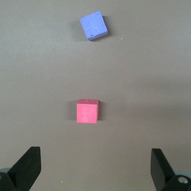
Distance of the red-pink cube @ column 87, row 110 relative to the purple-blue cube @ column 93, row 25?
24.3 centimetres

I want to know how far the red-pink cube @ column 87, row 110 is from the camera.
55.5 centimetres

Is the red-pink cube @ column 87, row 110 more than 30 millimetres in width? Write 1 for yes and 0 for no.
1

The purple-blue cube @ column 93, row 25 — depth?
51.6 centimetres

